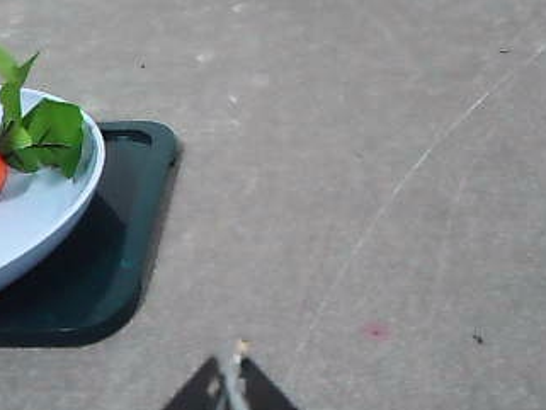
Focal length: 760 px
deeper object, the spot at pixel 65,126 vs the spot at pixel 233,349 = spot at pixel 65,126
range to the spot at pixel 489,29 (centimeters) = 50
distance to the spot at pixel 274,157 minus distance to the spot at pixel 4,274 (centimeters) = 11
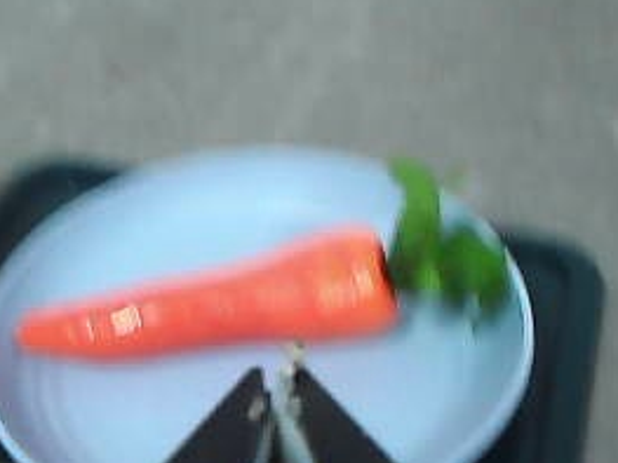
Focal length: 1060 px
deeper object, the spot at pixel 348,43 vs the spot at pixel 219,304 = spot at pixel 348,43
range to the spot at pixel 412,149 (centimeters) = 50
